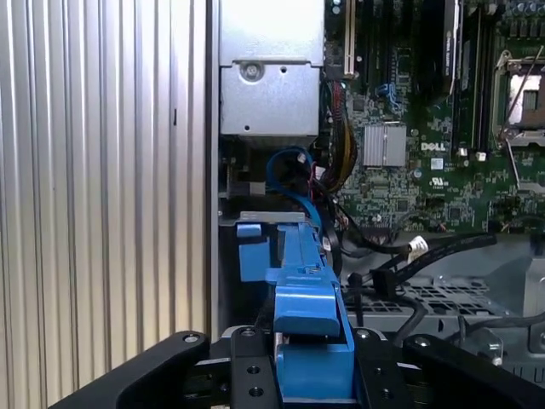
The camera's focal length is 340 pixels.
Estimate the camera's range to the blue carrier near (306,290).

0.114 m

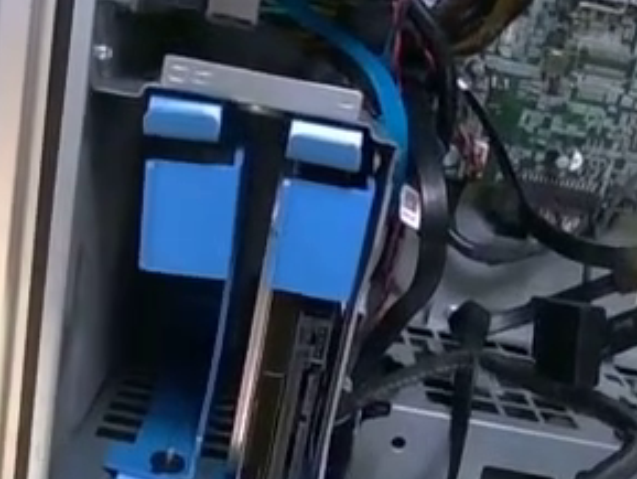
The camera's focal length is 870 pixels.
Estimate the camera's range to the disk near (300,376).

0.214 m

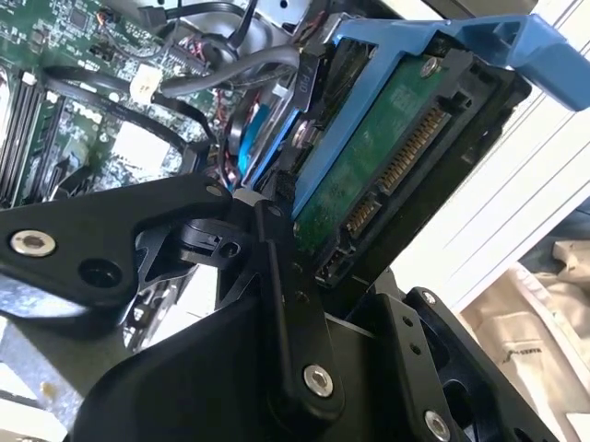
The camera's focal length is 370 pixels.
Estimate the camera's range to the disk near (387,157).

0.099 m

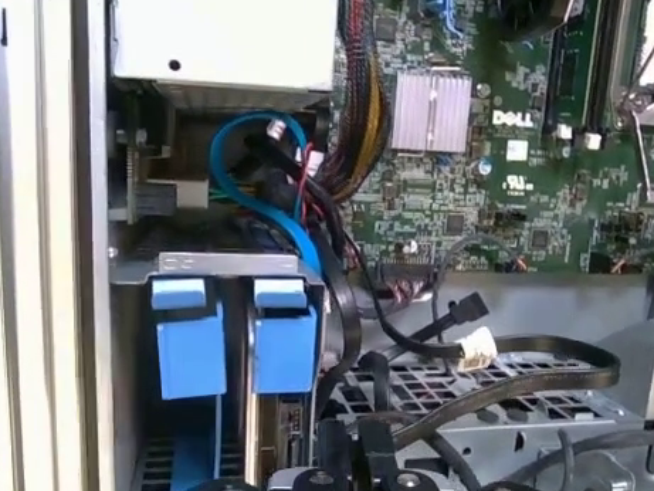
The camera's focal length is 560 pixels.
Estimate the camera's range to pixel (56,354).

0.321 m

